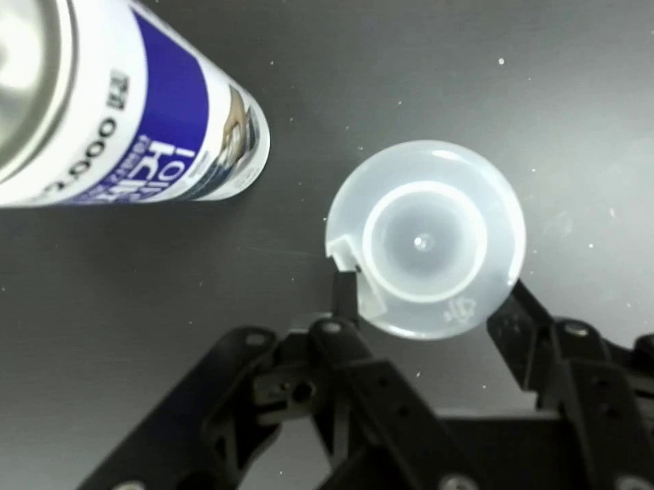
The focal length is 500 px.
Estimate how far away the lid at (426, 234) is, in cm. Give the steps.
Actual span ≈ 7.0 cm
Edge pixels: (381, 152), (477, 325)
Apparent span = √((477 − 381)² + (325 − 152)²) = 198 px
Depth = focal length × actual span / apparent span = 500 × 7.0 / 198 = 17.7 cm
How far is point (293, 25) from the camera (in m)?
0.25
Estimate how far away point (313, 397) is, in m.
0.12
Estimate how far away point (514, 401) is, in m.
0.27
